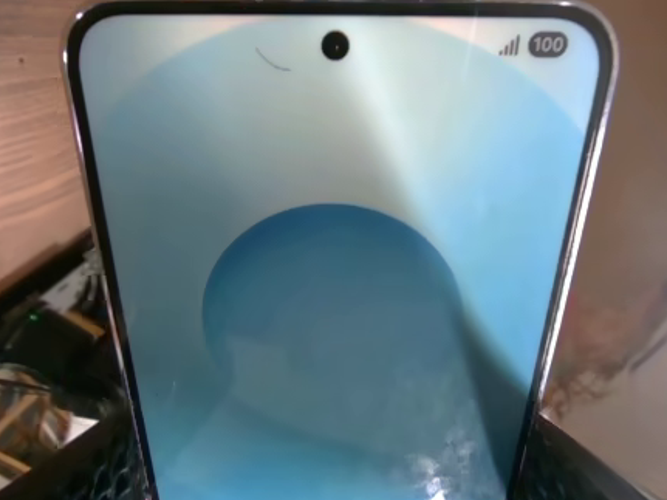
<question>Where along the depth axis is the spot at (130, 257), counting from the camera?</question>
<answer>~0.075 metres</answer>
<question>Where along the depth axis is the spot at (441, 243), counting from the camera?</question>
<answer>~0.073 metres</answer>
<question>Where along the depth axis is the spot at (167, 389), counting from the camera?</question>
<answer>~0.085 metres</answer>
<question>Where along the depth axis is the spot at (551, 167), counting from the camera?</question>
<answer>~0.069 metres</answer>
